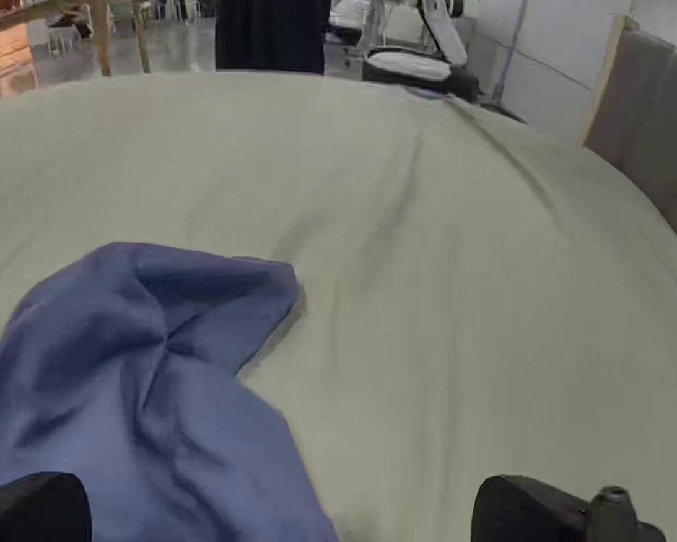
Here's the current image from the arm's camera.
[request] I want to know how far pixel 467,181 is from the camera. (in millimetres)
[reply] 379
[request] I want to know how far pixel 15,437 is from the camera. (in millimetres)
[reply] 101
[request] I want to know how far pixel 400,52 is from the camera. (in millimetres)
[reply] 1916
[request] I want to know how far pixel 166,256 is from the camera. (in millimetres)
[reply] 162
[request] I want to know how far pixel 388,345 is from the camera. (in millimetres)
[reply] 194
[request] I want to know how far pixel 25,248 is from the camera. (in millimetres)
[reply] 196
